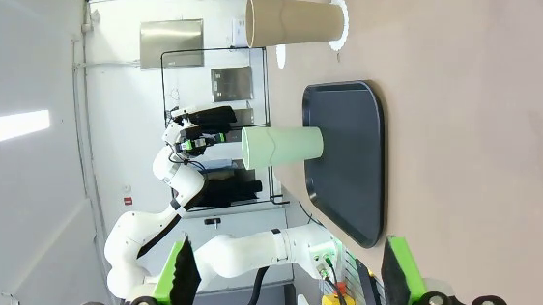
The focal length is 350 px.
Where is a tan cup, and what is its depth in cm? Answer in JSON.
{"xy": [276, 22], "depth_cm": 53.3}
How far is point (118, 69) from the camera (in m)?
3.89
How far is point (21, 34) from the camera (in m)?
2.21
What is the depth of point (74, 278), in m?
2.94
